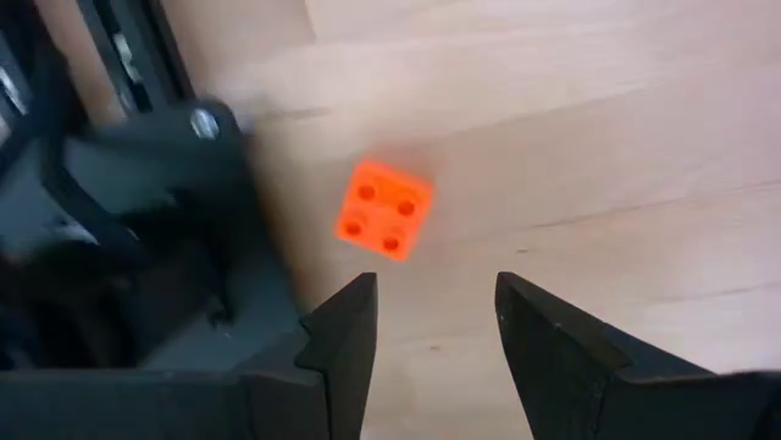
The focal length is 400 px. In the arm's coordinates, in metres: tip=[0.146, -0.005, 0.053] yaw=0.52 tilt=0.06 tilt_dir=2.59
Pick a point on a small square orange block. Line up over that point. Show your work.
Small square orange block: pixel (385, 212)
Going straight down, the gripper lands at: (422, 228)
Gap right in the image ~ -0.016 m
Gap up in the image ~ 0.007 m
Image right, in the arm's axes = (cos(yaw), sin(yaw)) = (cos(0.52), sin(0.52)) = (0.868, 0.497)
Image up, in the arm's axes = (-sin(yaw), cos(yaw)) = (-0.497, 0.868)
Move = gap right * image right + gap up * image up = -0.016 * (0.868, 0.497) + 0.007 * (-0.497, 0.868) = (-0.017, -0.002) m
Target = tip + move = (0.146, -0.005) + (-0.017, -0.002) = (0.129, -0.007) m
Distance to move = sqrt((-0.017)**2 + (-0.002)**2) = 0.017 m
Lined up before moving (within 0.02 m)? 0.017 < 0.02, so yes
